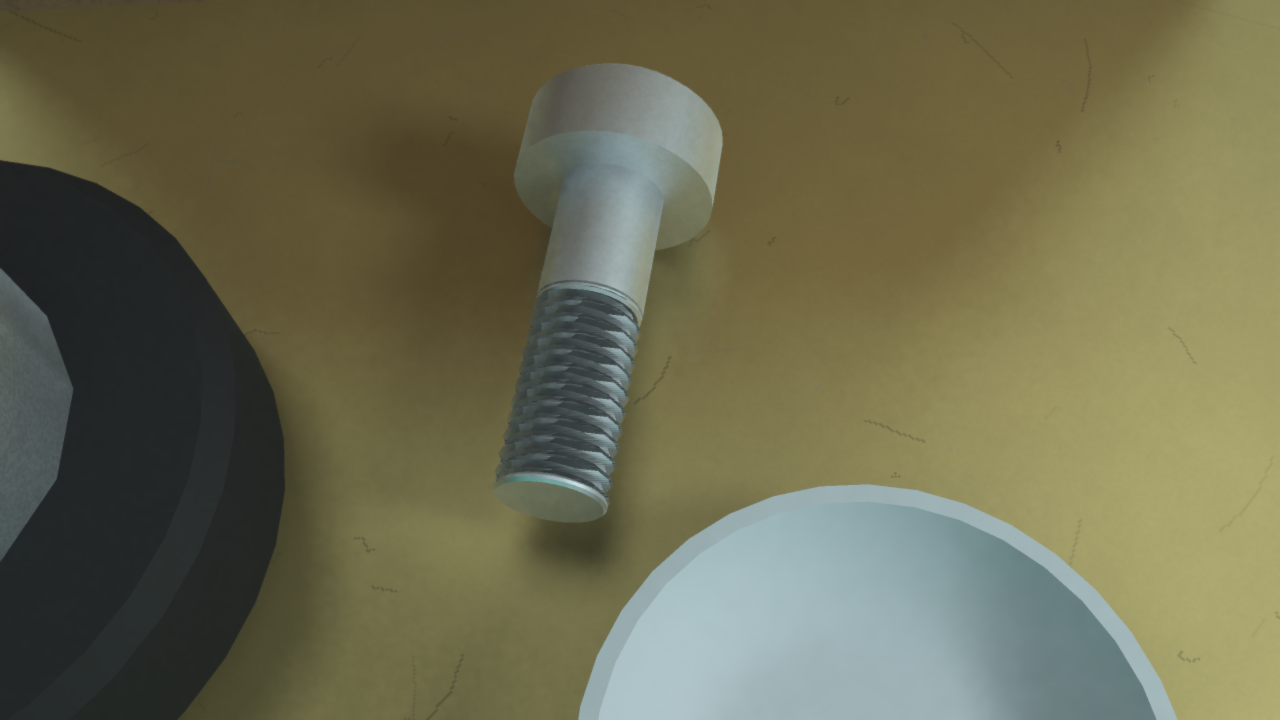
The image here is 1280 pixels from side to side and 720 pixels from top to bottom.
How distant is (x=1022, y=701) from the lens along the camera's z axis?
0.186 metres

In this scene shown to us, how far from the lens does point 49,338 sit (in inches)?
7.23

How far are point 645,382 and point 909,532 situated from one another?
58mm

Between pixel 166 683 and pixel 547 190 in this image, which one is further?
pixel 547 190

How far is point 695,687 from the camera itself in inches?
7.37

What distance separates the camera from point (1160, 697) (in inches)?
6.76

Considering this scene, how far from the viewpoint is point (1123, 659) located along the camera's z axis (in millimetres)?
175

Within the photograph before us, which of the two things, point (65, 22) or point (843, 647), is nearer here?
point (843, 647)

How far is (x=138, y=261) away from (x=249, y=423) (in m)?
0.033

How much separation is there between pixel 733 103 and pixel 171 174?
0.122m

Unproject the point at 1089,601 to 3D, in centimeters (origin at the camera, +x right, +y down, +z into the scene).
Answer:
(7.0, 3.8, 17.9)

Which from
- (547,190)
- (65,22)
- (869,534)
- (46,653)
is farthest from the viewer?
(65,22)

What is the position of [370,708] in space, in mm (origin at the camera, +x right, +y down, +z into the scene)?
(-45, 59, 193)

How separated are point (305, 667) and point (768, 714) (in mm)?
79

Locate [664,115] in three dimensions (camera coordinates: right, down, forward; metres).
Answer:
(0.004, -0.044, 0.205)

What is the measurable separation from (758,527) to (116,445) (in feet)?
0.333

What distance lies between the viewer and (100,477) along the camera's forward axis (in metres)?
0.176

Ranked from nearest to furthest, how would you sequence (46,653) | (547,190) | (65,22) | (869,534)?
1. (46,653)
2. (869,534)
3. (547,190)
4. (65,22)

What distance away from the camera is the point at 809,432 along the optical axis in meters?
0.215

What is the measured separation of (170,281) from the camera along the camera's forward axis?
19.2 cm

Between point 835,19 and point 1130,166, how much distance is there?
0.072 metres

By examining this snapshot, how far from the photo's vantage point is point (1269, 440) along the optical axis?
0.212 metres
